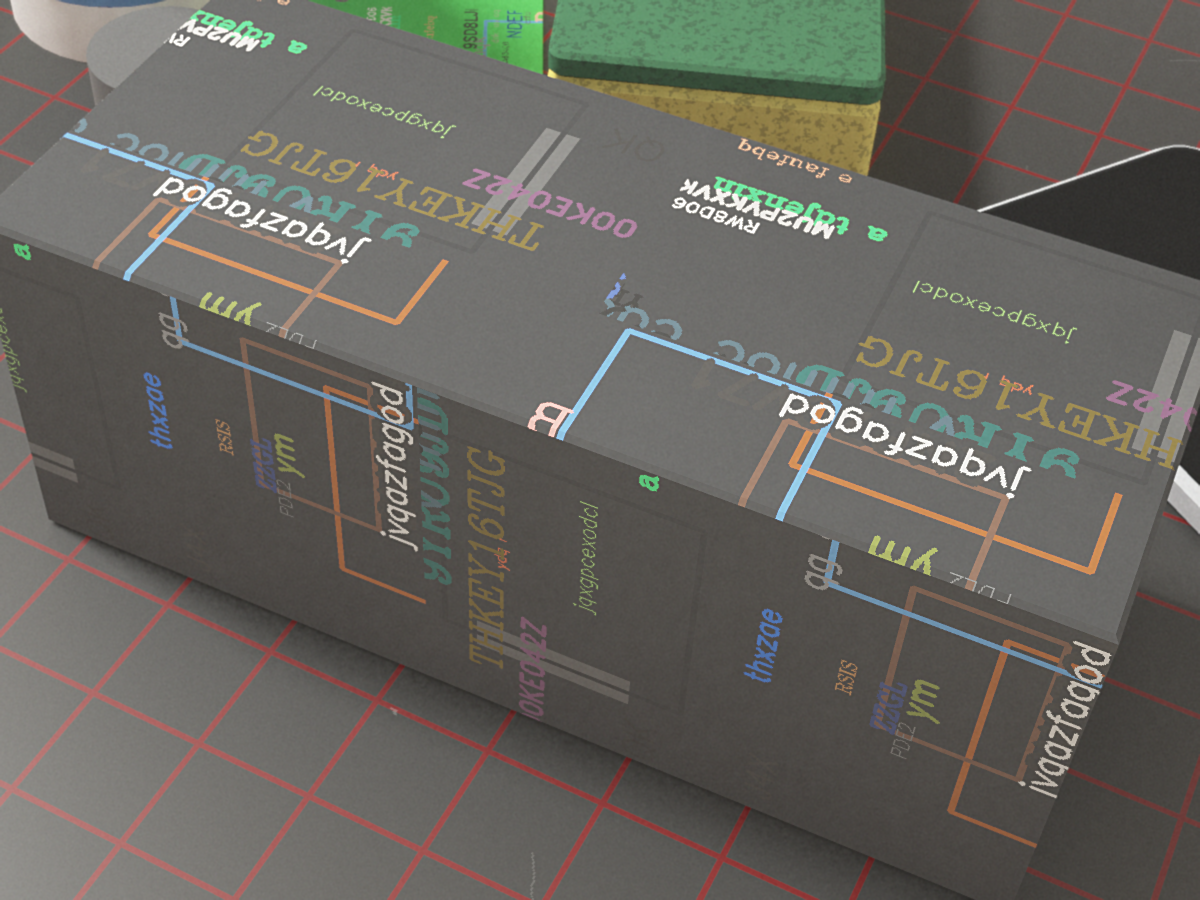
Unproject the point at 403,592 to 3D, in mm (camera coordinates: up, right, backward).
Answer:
(-22, -31, -294)

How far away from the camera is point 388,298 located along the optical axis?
0.268m

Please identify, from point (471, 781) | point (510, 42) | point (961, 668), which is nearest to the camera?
point (961, 668)

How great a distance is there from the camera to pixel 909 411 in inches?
10.15

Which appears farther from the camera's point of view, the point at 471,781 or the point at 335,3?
the point at 335,3

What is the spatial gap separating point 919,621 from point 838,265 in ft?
0.194

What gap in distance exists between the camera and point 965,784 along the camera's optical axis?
26.6 cm

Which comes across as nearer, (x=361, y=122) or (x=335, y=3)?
(x=361, y=122)

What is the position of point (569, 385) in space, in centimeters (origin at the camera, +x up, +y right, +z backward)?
(0.9, -0.4, -25.8)

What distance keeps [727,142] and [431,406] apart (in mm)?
71

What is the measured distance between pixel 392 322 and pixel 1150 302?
110 millimetres

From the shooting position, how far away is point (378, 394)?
263 mm

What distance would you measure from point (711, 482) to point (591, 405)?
0.021m

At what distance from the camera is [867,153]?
382 millimetres

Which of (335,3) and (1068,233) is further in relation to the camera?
(335,3)

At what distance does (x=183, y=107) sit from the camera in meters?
0.296

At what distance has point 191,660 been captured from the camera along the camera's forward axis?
30.8cm

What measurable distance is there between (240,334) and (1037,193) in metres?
0.188

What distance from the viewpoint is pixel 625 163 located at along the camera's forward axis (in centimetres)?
29.1

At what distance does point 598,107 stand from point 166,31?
0.127m

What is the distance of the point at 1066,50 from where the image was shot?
1.428 ft

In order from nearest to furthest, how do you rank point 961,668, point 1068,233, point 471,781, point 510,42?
point 961,668
point 471,781
point 1068,233
point 510,42

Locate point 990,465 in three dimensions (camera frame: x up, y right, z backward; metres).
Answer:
(-0.002, 0.052, -0.252)
